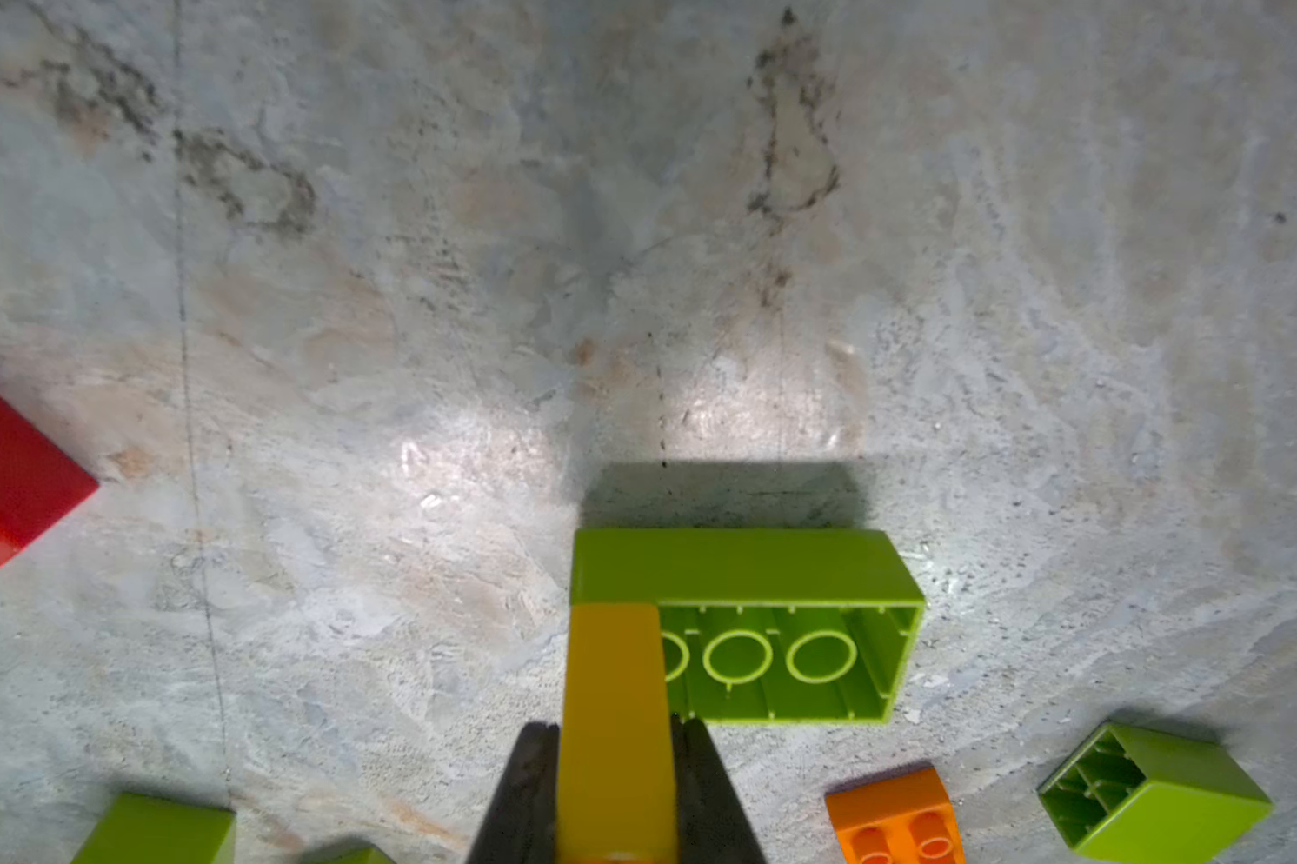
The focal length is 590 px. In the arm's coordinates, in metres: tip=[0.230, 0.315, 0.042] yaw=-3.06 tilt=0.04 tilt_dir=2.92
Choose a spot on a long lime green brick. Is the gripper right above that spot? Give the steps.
Long lime green brick: at (788, 610)
Going straight down, the gripper lands at: (600, 570)
Gap right in the image: about 0.035 m
Gap up in the image: about 0.007 m, ignoring height (the point only appears below the landing spot because of the viewpoint)
Image right, in the arm's axes = (cos(yaw), sin(yaw)) = (cos(-3.06), sin(-3.06)) = (-0.997, -0.082)
Image up, in the arm's axes = (-sin(yaw), cos(yaw)) = (0.082, -0.997)
Move = gap right * image right + gap up * image up = 0.035 * (-0.997, -0.082) + 0.007 * (0.082, -0.997) = (-0.034, -0.010) m
Goal = tip + move = (0.230, 0.315) + (-0.034, -0.010) = (0.196, 0.305) m
Distance to move = sqrt((-0.034)^2 + (-0.010)^2) = 0.035 m
Lined up (within 0.02 m)? 0.035 >= 0.02, so no
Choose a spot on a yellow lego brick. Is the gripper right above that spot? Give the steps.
Yellow lego brick: at (615, 806)
Going straight down, the gripper lands at: (600, 570)
Gap right in the image: about -0.001 m
Gap up in the image: about 0.017 m, ignoring height (the point only appears below the landing spot because of the viewpoint)
Image right, in the arm's axes = (cos(yaw), sin(yaw)) = (cos(-3.06), sin(-3.06)) = (-0.997, -0.082)
Image up, in the arm's axes = (-sin(yaw), cos(yaw)) = (0.082, -0.997)
Move = gap right * image right + gap up * image up = -0.001 * (-0.997, -0.082) + 0.017 * (0.082, -0.997) = (0.002, -0.017) m
Goal = tip + move = (0.230, 0.315) + (0.002, -0.017) = (0.232, 0.298) m
Distance to move = sqrt(0.002^2 + (-0.017)^2) = 0.017 m
Lined up (within 0.02 m)? 0.017 < 0.02, so yes
